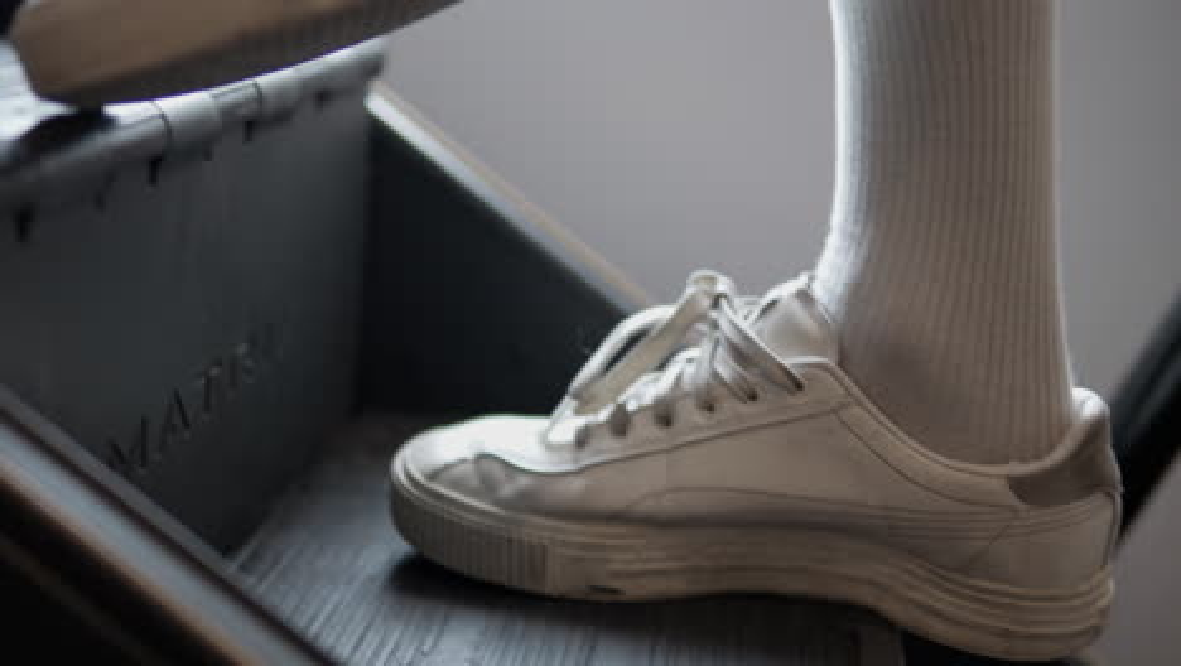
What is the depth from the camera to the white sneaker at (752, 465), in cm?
59.6
